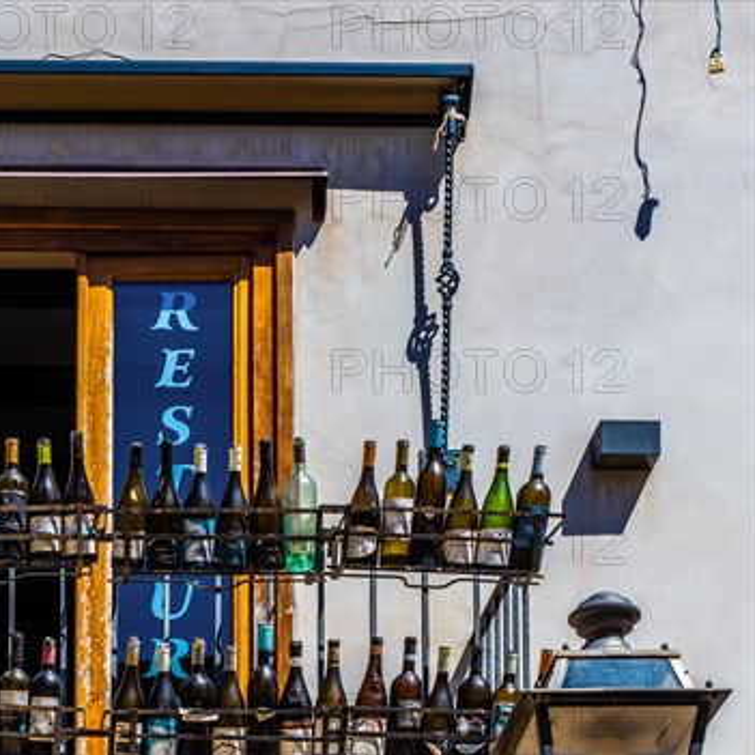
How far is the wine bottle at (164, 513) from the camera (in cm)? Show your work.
Edges: (164, 439), (164, 571)
Real size ≈ 39.0 cm
Size in the image = 571 − 439 = 132 px
Focal length ≈ 3460 px
Distance from the camera = focal length × real size ÷ size in the image = 3460 × 39.0 ÷ 132 = 1022.3 cm
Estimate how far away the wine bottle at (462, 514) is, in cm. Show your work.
Edges: (469, 445), (457, 567)
Real size ≈ 36.4 cm
Size in the image = √((469 − 457)² + (567 − 445)²) = 123 px
Distance from the camera = focal length × real size ÷ size in the image = 3460 × 36.4 ÷ 123 = 1023.9 cm
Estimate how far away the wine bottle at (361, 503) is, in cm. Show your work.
Edges: (366, 440), (360, 567)
Real size ≈ 37.3 cm
Size in the image = √((366 − 360)² + (567 − 440)²) = 127 px
Distance from the camera = focal length × real size ÷ size in the image = 3460 × 37.3 ÷ 127 = 1016.2 cm
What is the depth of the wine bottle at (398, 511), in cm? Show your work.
Edges: (403, 439), (393, 566)
Real size ≈ 37.8 cm
Size in the image = √((403 − 393)² + (566 − 439)²) = 127 px
Distance from the camera = focal length × real size ÷ size in the image = 3460 × 37.8 ÷ 127 = 1029.8 cm
